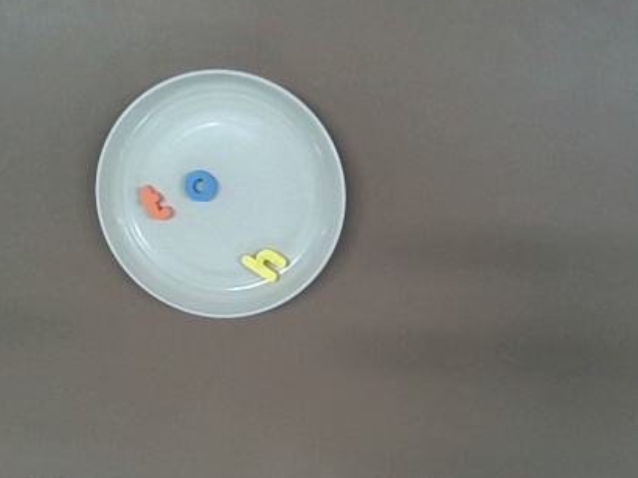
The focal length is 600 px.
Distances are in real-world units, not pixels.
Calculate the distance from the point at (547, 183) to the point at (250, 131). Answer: 24.8 cm
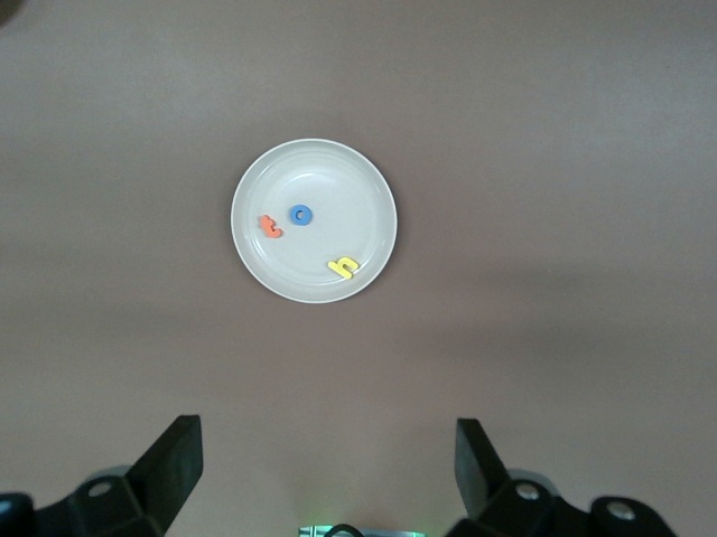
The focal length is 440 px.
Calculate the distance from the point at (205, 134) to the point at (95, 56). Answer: 15.0 cm
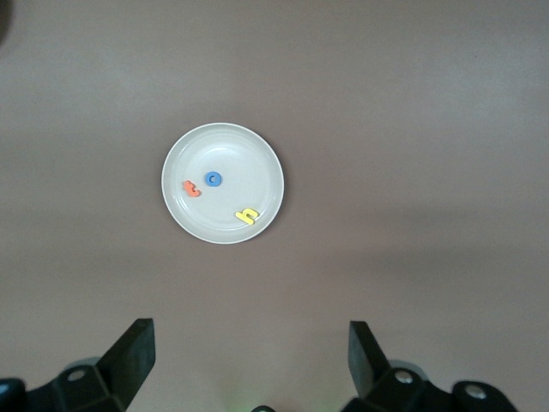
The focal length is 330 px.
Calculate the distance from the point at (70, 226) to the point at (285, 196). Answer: 38.4 cm
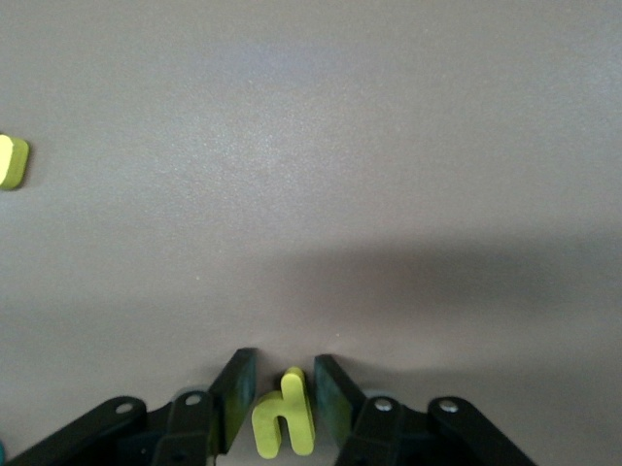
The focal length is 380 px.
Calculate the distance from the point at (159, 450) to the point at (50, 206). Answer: 12.6 cm
